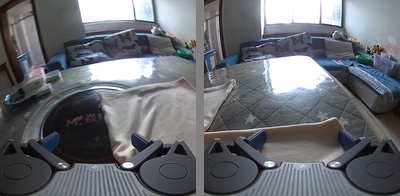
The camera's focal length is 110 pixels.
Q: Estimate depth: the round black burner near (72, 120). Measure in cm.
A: 22.7
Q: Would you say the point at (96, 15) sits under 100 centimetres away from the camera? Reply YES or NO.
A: NO
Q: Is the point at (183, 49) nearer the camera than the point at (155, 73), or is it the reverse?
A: point at (155, 73)
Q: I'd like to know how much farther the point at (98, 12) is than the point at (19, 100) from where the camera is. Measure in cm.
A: 181.1
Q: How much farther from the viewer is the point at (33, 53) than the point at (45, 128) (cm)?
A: 341.7
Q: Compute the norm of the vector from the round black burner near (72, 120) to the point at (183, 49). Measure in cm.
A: 244.5
